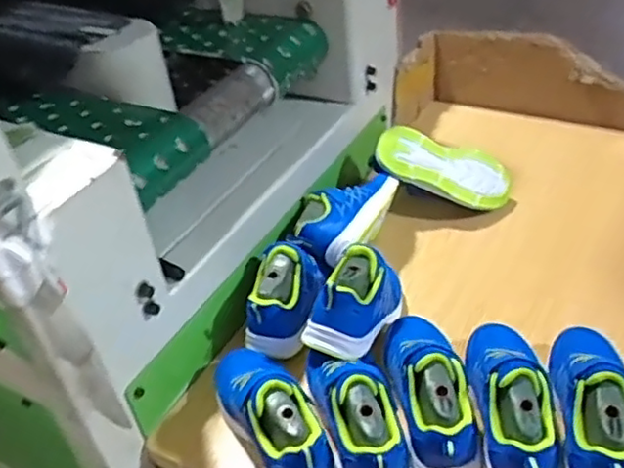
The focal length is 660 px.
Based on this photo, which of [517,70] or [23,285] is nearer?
[23,285]

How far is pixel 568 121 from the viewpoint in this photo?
3.611 ft

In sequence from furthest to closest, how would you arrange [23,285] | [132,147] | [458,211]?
[458,211], [132,147], [23,285]

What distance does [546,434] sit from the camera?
0.569m

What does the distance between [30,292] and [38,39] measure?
45.9cm

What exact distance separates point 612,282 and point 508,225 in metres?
0.156

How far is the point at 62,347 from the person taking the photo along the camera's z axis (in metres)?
0.553

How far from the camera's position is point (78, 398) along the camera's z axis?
23.31 inches

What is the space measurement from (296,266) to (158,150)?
0.201 m

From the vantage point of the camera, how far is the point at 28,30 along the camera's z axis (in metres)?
0.854

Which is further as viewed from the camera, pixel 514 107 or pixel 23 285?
pixel 514 107

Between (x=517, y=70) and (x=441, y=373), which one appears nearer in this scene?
(x=441, y=373)

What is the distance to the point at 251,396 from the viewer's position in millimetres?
618

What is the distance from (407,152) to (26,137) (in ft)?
1.648

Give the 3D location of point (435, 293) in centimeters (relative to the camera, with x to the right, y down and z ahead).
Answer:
(16.3, 7.9, 87.0)

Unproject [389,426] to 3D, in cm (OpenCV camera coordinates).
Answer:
(7.1, 17.6, 59.8)

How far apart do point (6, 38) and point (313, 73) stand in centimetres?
40.4

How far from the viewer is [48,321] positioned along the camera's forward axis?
1.743ft

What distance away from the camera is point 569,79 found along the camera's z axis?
1.093 meters

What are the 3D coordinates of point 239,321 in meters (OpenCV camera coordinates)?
(-0.092, 0.112, 0.838)

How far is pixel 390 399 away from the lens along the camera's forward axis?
0.614 metres

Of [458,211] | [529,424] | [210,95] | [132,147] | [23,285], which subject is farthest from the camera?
[458,211]

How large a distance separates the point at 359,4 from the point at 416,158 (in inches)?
8.61
